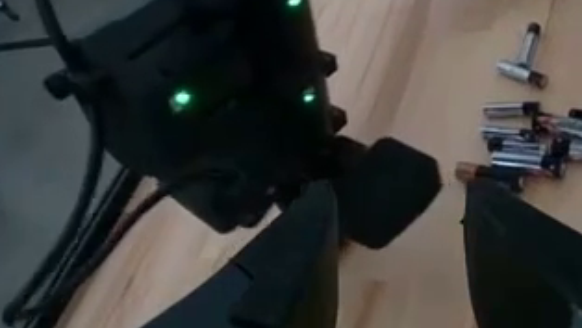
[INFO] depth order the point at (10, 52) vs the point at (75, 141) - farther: point at (10, 52)
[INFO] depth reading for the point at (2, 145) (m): 2.884
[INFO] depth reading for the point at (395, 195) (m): 0.323
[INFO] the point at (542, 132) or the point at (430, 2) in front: point at (542, 132)
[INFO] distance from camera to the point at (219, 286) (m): 0.071
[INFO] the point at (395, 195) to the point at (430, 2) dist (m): 0.311
